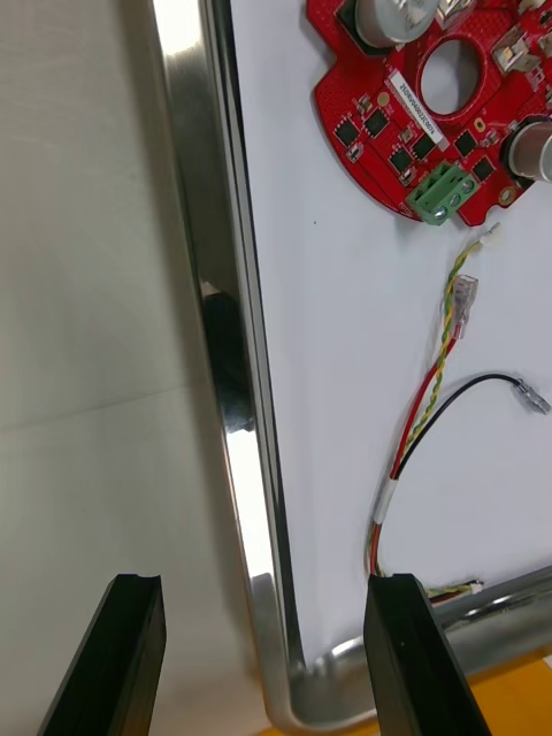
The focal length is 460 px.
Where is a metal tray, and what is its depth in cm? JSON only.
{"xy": [194, 54], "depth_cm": 11.3}
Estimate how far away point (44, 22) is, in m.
0.108
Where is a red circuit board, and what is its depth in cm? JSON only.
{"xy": [495, 106], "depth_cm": 13.5}
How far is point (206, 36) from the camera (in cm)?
11.4
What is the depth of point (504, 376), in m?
0.188
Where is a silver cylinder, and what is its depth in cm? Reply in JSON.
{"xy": [531, 152], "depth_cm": 13.4}
